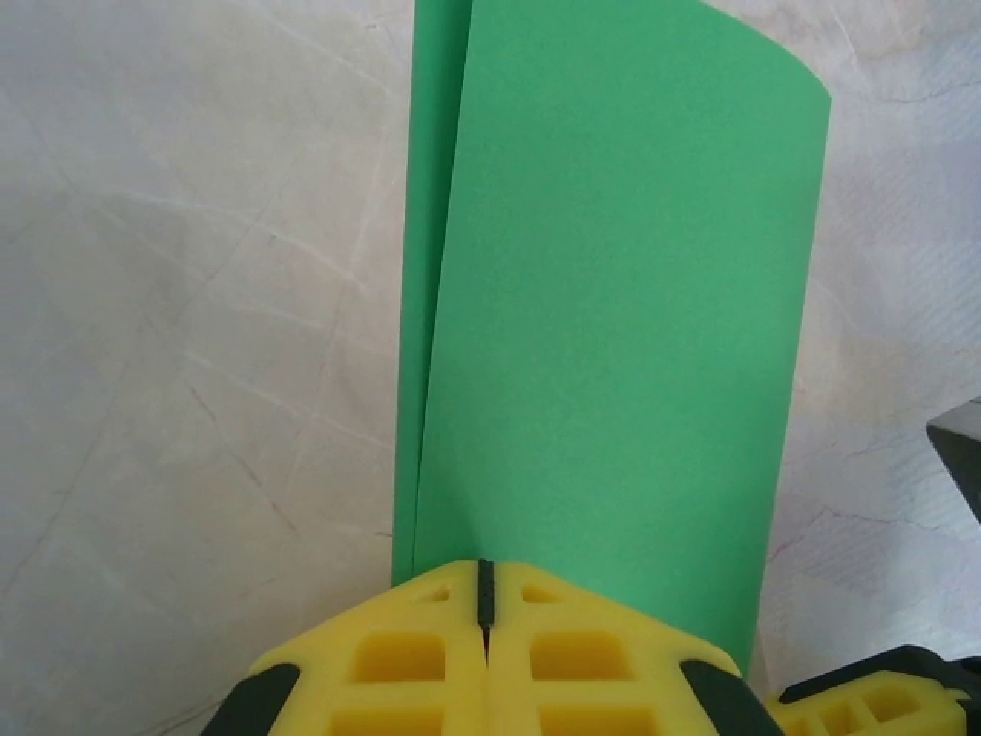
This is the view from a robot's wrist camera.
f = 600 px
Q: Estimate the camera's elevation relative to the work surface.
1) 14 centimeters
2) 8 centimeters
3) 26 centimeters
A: 2) 8 centimeters
